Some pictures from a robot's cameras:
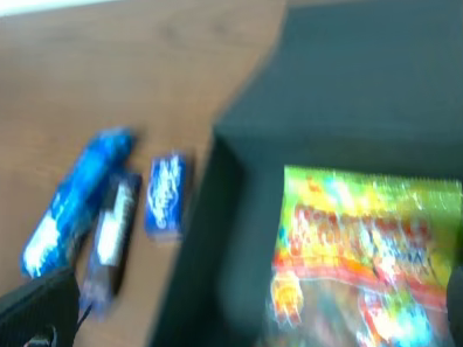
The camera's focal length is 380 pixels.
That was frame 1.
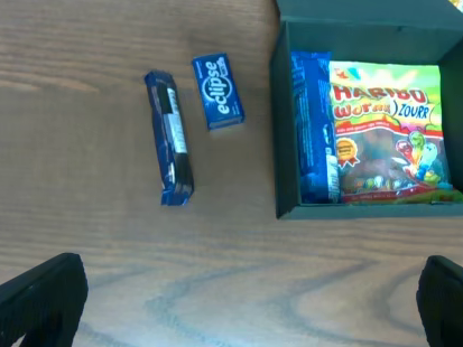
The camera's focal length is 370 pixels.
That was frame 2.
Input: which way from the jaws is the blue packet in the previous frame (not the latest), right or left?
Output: Left.
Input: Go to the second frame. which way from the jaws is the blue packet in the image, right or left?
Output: Right.
